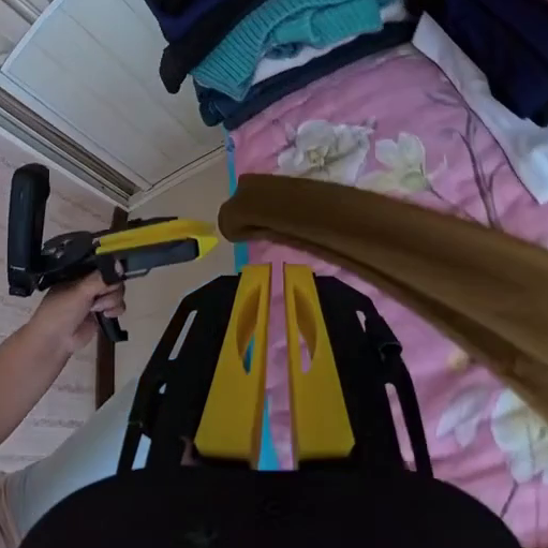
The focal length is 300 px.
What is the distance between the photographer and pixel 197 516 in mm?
42

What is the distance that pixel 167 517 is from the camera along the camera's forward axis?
1.63 inches

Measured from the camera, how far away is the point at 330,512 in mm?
43

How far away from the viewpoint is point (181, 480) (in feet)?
0.157

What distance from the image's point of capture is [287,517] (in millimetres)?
43

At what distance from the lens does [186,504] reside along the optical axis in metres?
0.044

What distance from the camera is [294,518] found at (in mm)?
43
